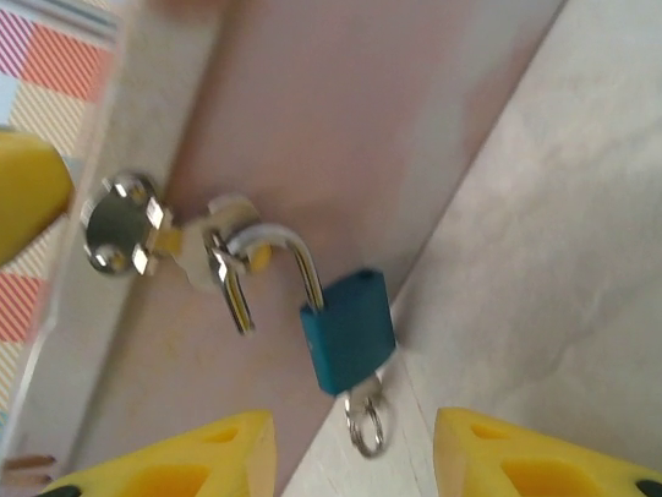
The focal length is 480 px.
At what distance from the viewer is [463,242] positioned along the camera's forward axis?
12.2 cm

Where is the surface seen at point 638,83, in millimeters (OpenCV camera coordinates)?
(60, -32, 92)

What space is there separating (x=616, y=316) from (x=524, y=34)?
0.069 meters

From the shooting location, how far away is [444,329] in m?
0.122

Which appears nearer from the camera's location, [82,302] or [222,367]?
[82,302]

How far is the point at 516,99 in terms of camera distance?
117 millimetres

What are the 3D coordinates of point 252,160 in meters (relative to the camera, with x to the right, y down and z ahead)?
(-0.017, -0.019, 0.105)

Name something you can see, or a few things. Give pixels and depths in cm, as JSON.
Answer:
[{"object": "tiny blue-bodied padlock", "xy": [349, 329], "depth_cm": 11.9}, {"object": "metal hasp", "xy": [223, 262], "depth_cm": 10.2}, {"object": "slim grey metal key", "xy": [367, 425], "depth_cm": 14.0}]

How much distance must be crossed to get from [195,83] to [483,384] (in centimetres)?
8.8

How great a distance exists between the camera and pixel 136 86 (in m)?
0.087

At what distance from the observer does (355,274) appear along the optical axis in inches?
5.07

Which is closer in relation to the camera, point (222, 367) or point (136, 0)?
point (136, 0)

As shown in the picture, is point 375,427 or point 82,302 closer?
point 82,302

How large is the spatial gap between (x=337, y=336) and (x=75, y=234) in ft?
0.202

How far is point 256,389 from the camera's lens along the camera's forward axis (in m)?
0.140

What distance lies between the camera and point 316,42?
0.321 ft

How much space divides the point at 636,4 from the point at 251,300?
0.108 m

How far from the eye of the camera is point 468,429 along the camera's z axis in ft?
0.256
